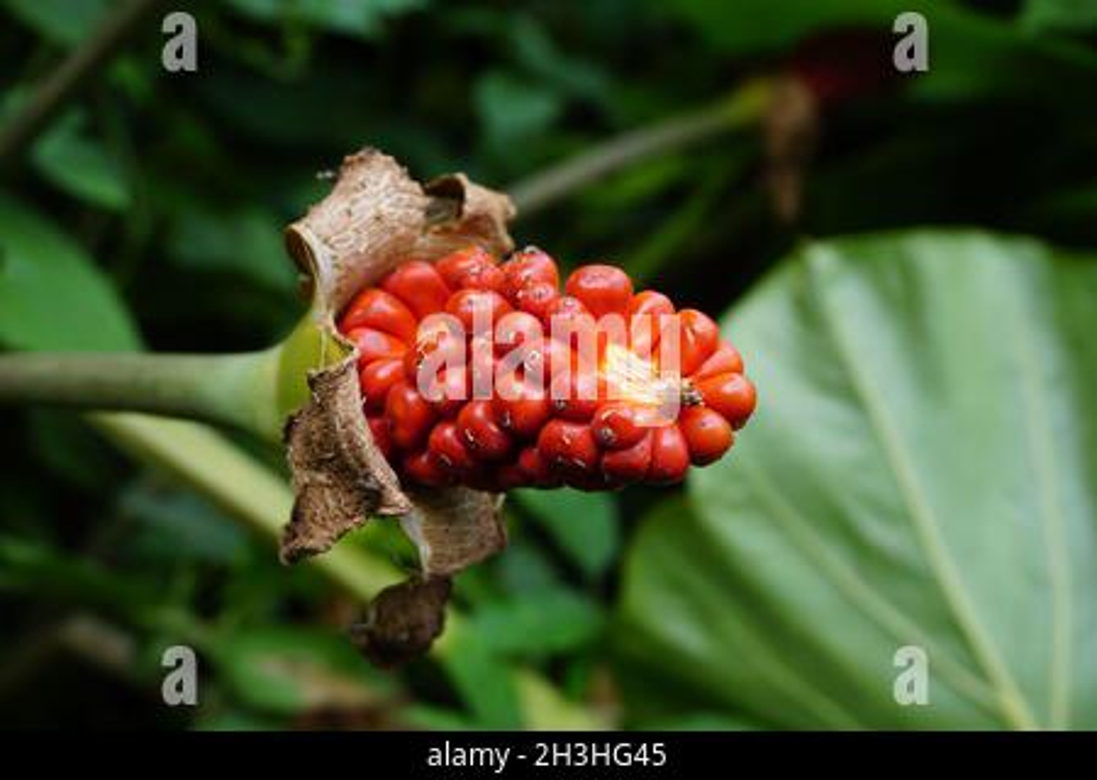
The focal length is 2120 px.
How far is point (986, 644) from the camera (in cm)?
61.7
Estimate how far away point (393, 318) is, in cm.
44.3
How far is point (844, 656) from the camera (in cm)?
62.6
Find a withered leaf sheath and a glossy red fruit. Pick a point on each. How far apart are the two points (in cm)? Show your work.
Withered leaf sheath: at (335, 418), depth ~ 42.1 cm
Glossy red fruit: at (539, 379), depth ~ 40.1 cm
Gap across the image ~ 4.1 cm
Depth gap = 42.1 - 40.1 = 2.0 cm
Total distance = sqrt(gap across the image**2 + depth gap**2) = sqrt(4.1**2 + 2.0**2) = 4.6 cm
